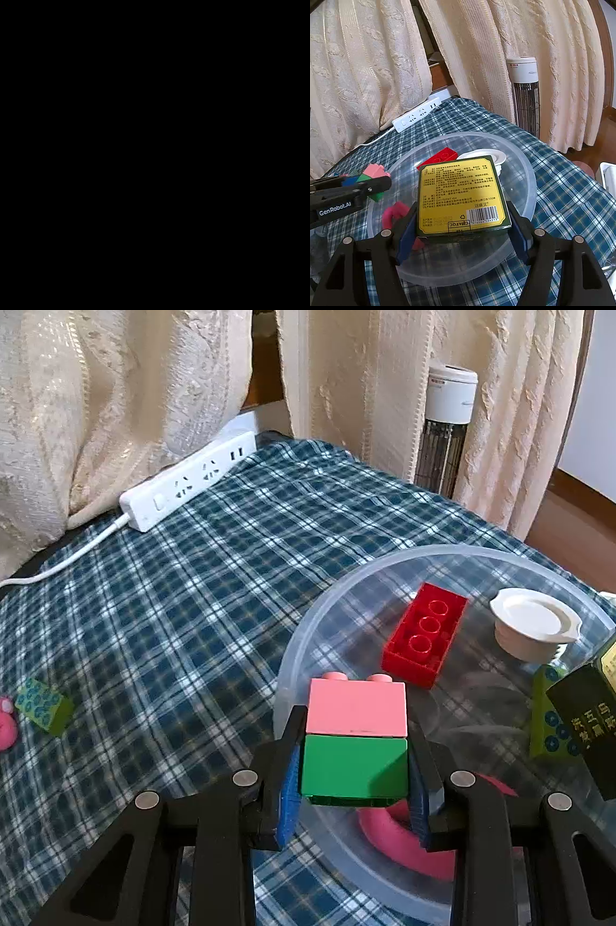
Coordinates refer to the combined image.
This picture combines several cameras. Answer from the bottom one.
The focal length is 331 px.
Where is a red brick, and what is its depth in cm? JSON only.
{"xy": [422, 641], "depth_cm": 18.1}
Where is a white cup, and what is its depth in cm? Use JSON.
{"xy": [532, 621], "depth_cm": 19.4}
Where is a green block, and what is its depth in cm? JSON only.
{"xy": [546, 722], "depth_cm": 15.5}
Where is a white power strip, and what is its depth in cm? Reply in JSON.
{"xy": [188, 480], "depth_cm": 30.8}
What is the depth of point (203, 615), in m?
0.219
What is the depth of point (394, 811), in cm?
12.9
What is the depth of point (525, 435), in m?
0.865
